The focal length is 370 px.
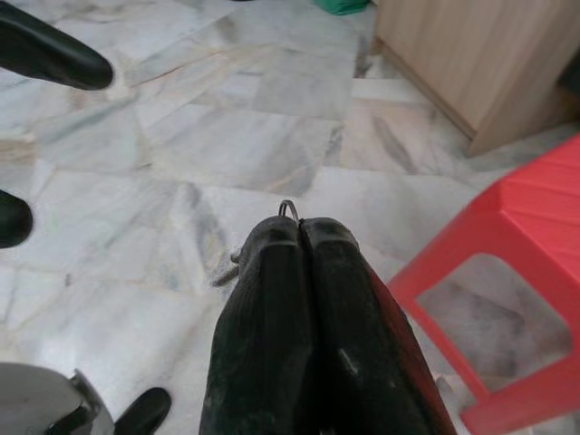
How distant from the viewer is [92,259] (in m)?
0.91

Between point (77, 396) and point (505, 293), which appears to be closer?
point (77, 396)

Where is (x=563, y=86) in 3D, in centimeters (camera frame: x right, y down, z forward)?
(68.6, -32.4, 91.1)

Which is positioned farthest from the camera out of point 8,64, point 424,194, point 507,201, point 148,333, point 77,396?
point 424,194

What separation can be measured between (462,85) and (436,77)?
10.6 centimetres

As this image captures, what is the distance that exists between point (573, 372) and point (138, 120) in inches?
48.05

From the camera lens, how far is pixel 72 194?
102.0cm

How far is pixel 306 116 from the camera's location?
116.8 centimetres

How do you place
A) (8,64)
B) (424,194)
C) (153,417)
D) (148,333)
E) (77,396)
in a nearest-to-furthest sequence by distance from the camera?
(8,64) < (77,396) < (153,417) < (148,333) < (424,194)

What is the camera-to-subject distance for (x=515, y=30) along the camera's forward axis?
0.81m

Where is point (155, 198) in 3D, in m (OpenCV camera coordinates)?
(-0.374, -0.045, 1.006)

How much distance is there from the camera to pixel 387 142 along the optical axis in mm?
1105

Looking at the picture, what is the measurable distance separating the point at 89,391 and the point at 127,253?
0.54 meters

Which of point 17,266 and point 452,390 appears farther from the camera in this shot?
point 17,266

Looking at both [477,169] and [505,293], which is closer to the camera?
[505,293]

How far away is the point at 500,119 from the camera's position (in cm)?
96.5

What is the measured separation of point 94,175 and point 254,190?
1.554ft

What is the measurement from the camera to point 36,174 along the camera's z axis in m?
1.06

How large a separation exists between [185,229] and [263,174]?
10.53 inches

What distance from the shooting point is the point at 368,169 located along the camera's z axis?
105.0 cm

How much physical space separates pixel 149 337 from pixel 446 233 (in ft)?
2.15

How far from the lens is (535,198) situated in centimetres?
47.2

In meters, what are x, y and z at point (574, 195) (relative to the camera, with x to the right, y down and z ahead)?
(0.371, -0.026, 0.474)
